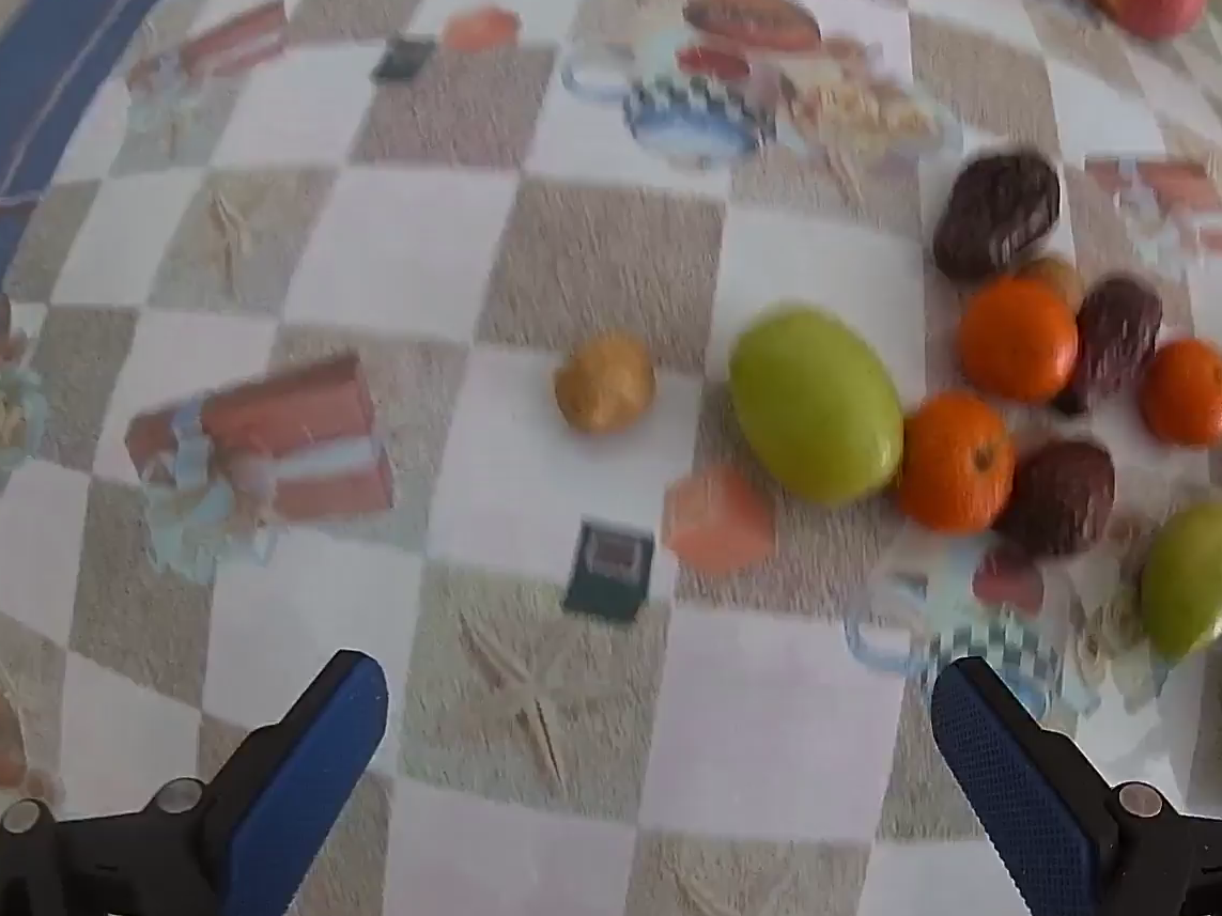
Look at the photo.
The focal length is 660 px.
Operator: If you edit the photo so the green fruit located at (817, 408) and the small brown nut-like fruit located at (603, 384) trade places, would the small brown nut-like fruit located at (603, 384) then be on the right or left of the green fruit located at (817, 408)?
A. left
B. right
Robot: B. right
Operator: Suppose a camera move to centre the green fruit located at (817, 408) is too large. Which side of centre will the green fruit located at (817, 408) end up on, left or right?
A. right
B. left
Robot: B. left
